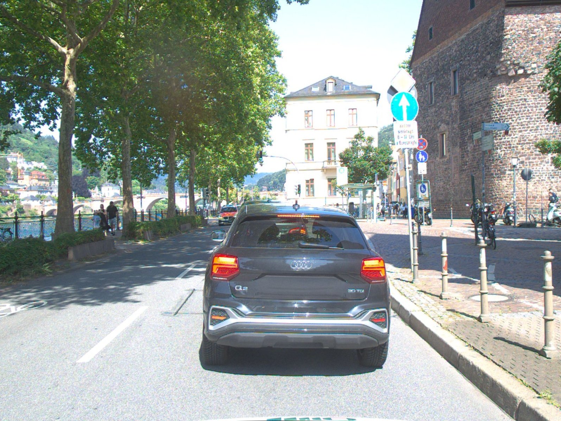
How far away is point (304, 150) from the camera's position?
69132 mm

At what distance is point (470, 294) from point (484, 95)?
36.4m

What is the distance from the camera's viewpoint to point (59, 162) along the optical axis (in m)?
18.7

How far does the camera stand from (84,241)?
17711mm

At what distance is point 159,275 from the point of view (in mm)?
12375

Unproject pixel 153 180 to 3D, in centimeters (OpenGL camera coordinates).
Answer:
(-1172, 263, -5220)

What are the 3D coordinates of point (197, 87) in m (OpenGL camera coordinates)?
(-4.44, 6.28, -30.28)

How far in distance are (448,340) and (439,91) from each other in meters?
46.3

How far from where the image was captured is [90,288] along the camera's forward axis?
432 inches

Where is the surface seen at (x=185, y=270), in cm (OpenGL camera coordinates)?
(-217, -131, -1294)

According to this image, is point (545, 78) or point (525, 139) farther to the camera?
point (525, 139)

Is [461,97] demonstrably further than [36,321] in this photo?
Yes

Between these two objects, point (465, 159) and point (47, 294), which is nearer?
point (47, 294)

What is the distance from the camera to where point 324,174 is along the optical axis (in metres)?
68.8

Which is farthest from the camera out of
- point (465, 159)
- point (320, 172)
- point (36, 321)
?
point (320, 172)

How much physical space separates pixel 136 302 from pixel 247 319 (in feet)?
15.1

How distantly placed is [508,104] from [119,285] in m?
35.2

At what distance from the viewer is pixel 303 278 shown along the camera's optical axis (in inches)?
197

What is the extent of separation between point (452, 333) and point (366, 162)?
37.5 metres

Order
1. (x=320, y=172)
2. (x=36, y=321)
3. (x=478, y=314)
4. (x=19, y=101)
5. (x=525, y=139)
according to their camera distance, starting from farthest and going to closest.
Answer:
(x=320, y=172) > (x=525, y=139) > (x=19, y=101) > (x=36, y=321) > (x=478, y=314)

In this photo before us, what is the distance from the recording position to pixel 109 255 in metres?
19.2

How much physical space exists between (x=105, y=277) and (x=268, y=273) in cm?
870

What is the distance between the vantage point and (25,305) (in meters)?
9.35
